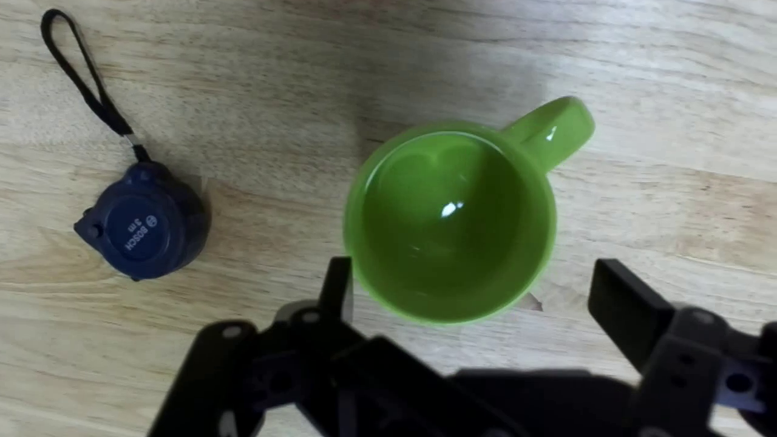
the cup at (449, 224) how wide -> 8.5 centimetres
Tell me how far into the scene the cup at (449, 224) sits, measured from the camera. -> 25.1 centimetres
